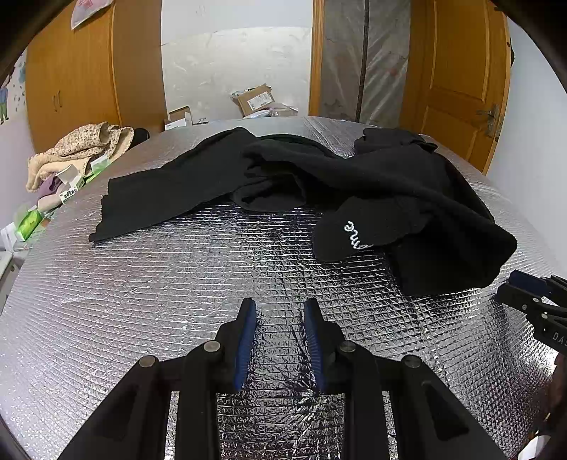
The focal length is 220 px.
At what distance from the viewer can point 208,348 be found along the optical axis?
75 mm

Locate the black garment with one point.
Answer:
(408, 198)

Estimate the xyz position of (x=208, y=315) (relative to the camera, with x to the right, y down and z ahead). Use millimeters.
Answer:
(-44, 41, 123)

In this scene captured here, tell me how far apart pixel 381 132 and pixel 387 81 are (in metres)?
1.542

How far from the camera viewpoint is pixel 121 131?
540mm

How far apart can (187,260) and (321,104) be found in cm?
166.7

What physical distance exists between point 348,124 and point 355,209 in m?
0.476

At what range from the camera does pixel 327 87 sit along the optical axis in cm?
126.3

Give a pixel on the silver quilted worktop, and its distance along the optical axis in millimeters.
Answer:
(177, 301), 128 millimeters

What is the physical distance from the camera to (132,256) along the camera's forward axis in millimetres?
154

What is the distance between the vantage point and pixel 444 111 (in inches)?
32.90

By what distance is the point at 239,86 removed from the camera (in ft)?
3.472

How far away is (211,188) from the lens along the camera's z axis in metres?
0.198

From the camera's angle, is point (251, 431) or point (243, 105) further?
point (243, 105)

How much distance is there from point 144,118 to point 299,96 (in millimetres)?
940

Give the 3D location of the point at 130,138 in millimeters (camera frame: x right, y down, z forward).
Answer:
(-550, -401, 579)

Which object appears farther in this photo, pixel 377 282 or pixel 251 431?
pixel 377 282

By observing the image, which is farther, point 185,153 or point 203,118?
point 203,118

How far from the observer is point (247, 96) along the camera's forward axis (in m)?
1.018
